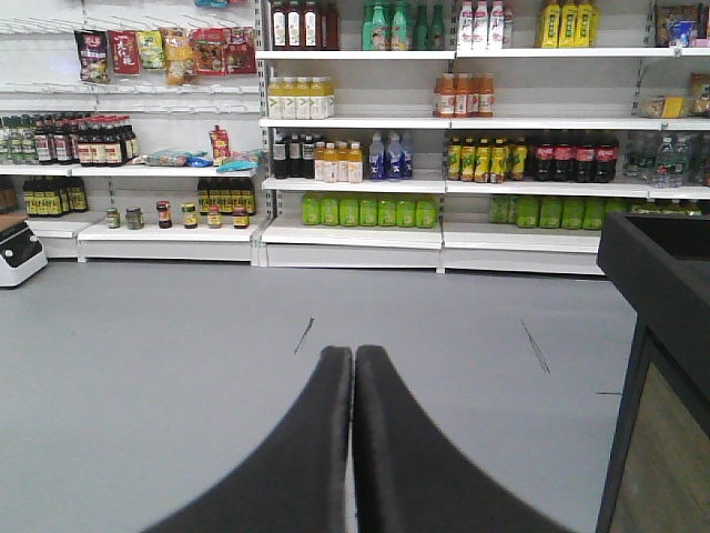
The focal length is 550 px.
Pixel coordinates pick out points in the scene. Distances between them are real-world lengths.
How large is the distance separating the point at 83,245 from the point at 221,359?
4.271 feet

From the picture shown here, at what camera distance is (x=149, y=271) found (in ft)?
8.854

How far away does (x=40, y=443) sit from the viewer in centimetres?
152.0

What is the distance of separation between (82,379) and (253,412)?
24.25 inches

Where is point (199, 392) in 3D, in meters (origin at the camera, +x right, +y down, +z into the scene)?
(-0.477, 0.450, 1.744)

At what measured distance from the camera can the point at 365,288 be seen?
2498mm

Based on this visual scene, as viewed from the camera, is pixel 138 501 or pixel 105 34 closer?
pixel 138 501

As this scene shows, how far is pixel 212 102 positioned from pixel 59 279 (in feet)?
3.770

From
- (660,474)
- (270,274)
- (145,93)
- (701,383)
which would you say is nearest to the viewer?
(701,383)

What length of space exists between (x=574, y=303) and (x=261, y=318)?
4.315ft

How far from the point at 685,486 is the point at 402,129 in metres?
2.187

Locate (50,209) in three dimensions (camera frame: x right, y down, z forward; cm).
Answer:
(-160.2, -21.6, 297.4)

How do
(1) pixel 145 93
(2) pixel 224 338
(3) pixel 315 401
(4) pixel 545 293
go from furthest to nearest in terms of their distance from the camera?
(1) pixel 145 93, (4) pixel 545 293, (2) pixel 224 338, (3) pixel 315 401

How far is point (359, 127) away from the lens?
253.6cm

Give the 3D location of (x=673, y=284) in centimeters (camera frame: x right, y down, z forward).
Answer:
(41.9, 4.6, 71.8)

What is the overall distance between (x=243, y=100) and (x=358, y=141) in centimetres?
64.5

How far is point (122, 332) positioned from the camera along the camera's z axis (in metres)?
2.117

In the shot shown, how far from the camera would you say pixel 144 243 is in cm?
275.8

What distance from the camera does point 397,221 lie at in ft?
9.156

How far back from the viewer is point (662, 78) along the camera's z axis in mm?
2598

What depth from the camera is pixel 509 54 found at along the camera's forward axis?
2375 millimetres

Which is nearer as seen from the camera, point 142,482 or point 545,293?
point 142,482
